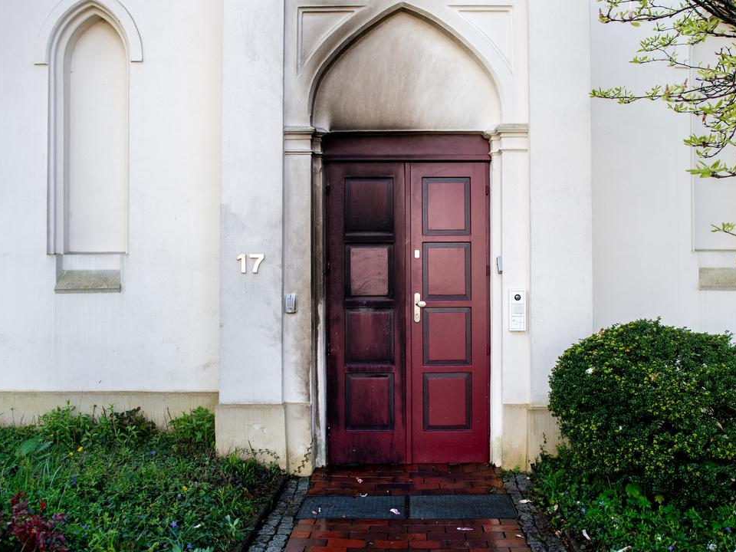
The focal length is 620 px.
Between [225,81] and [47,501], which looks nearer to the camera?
[47,501]

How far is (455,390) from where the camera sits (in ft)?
18.8

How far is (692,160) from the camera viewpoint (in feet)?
19.0

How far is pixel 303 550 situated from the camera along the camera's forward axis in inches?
165

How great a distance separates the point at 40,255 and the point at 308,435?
10.4 ft

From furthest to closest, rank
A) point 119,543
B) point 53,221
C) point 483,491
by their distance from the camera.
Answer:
point 53,221
point 483,491
point 119,543

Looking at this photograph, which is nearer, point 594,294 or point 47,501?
point 47,501

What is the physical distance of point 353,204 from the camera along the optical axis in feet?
19.1

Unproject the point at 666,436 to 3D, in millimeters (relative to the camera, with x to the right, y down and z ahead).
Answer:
(1971, 1060, 3942)

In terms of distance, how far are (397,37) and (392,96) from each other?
567mm

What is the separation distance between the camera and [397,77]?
18.9 feet

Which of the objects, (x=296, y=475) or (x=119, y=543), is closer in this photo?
(x=119, y=543)

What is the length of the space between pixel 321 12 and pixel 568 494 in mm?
4635

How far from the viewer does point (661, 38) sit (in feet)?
12.5

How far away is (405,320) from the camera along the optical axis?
579 cm

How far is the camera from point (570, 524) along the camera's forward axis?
4.22 metres

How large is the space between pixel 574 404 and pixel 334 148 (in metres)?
3.15

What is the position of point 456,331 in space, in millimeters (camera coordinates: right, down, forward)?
(838, 523, 5754)

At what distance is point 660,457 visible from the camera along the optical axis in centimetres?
394

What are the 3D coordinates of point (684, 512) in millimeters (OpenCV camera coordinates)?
(2160, 1616, 4070)

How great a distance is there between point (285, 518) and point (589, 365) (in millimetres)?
2556

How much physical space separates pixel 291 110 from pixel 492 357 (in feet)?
9.58

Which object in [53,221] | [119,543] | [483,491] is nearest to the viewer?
[119,543]
